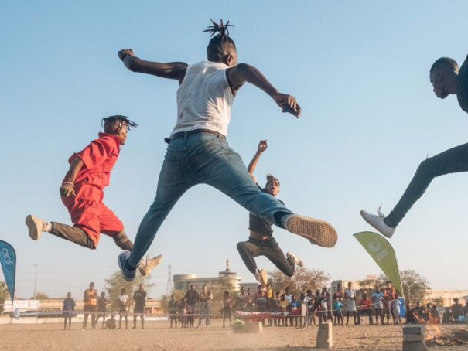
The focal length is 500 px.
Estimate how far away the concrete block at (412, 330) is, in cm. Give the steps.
Endpoints: (402, 329), (424, 329)
True size ≈ 31.9 cm
Size in pixels = 424 - 402 = 22 px
Distance from the camera = focal length · true size / size in pixels = 500 · 31.9 / 22 = 725.0 cm
